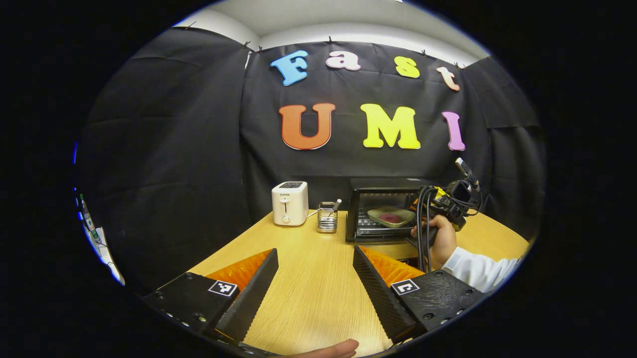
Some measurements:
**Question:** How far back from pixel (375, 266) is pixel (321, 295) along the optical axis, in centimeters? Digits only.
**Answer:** 12.5

